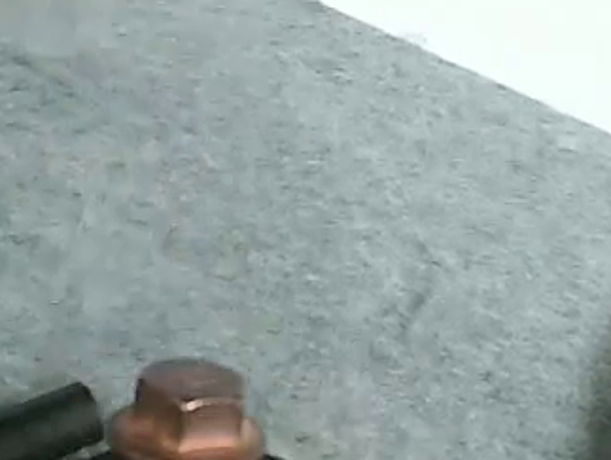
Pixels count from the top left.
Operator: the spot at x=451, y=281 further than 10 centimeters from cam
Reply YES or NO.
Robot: YES
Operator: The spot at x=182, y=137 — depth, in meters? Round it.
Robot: 0.35 meters from the camera.
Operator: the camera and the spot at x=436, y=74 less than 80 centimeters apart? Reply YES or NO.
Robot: YES
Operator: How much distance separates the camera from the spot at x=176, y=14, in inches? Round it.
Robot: The spot at x=176, y=14 sits about 17 inches away.
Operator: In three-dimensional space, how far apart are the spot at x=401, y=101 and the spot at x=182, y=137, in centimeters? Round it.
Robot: approx 12 centimeters
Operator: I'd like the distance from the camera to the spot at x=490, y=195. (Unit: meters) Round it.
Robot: I'd say 0.37 meters.
